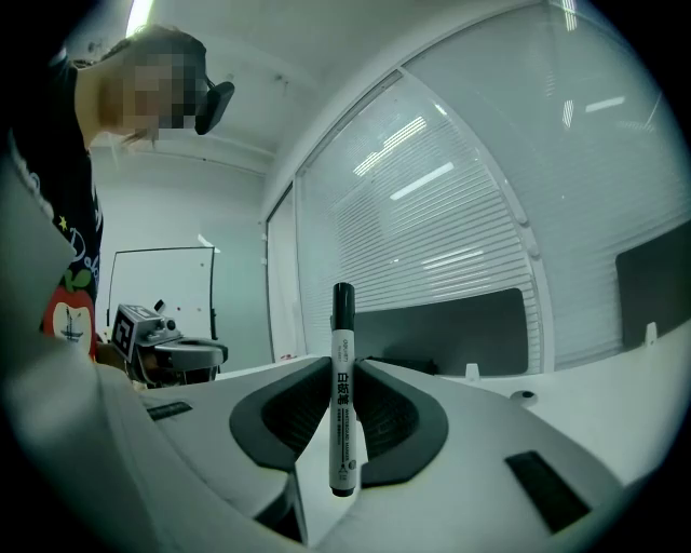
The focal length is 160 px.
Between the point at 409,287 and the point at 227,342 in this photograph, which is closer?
the point at 409,287

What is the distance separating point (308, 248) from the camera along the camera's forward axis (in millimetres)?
1152

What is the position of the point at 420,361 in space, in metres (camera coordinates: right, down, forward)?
(0.243, 0.278, 0.467)

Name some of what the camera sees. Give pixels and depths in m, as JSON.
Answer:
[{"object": "marker", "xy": [341, 388], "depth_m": 0.100}]

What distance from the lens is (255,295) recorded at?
1.78 m

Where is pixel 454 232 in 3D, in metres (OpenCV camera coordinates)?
(0.356, -0.141, 0.470)

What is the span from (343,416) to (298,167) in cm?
170.9

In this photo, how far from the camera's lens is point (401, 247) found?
0.62m

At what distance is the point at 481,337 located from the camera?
0.36m

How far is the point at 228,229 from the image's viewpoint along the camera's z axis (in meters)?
1.75

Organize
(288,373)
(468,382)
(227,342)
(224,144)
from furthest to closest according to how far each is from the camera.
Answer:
(224,144)
(227,342)
(468,382)
(288,373)

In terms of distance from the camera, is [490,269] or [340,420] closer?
[340,420]

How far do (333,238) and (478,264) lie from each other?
0.74 meters

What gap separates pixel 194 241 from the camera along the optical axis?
58.37 inches

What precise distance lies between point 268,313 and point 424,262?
181.8 cm

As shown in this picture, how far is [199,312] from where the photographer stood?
1.08 metres

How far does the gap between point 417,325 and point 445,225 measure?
1.161 ft

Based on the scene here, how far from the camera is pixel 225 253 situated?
1.68 meters
